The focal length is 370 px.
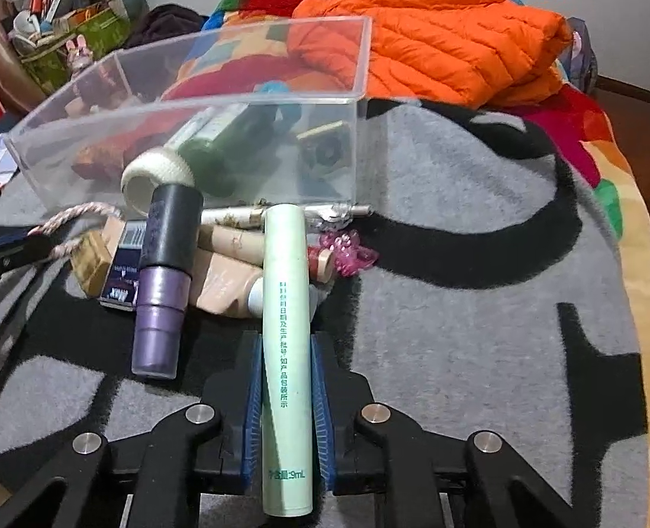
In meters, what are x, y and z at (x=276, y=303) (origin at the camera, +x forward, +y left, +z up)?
(0.116, 0.015, -0.013)

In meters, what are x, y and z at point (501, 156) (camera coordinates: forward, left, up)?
(0.217, -0.120, 0.070)

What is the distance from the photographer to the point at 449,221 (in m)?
0.195

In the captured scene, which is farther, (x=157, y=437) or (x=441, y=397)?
(x=441, y=397)

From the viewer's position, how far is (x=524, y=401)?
0.128 metres

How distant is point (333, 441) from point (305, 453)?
2.9cm

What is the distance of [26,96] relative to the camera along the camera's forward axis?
1249 mm

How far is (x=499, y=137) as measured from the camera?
22.3 centimetres

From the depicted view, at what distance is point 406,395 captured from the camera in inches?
5.39

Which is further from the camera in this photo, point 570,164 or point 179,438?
point 570,164

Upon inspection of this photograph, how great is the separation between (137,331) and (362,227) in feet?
0.407

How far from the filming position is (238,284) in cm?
16.0

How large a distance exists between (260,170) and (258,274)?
0.198ft

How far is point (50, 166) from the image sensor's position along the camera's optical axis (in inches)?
8.00

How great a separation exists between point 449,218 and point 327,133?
3.29 inches

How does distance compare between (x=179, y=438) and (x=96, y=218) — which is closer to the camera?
(x=179, y=438)

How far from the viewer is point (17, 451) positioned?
0.111m

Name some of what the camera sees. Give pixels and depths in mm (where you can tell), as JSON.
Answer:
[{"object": "pink trinket", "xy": [348, 258], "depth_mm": 176}, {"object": "clear plastic bin", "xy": [194, 128]}, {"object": "purple bottle", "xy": [164, 287], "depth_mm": 140}, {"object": "long pale green tube", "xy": [284, 323], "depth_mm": 113}, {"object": "orange jacket", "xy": [437, 33], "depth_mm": 420}]
